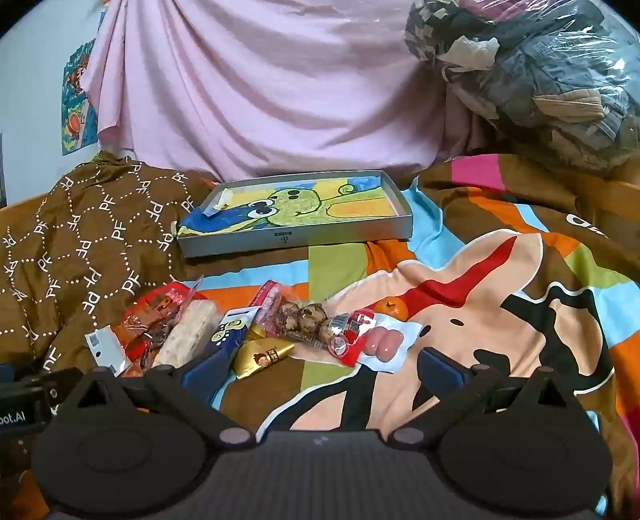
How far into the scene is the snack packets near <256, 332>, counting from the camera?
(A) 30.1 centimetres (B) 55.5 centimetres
(A)
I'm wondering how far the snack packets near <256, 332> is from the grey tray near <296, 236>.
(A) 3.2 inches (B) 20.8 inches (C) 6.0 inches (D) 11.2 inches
(C)
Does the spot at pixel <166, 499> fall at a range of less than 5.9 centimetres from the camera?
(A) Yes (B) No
(A)
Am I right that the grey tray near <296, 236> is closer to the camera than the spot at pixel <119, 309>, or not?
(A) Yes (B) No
(B)
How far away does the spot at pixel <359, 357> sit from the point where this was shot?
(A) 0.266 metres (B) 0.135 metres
(A)
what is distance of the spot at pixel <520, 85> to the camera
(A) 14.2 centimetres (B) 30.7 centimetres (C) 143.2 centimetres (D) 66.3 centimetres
(B)
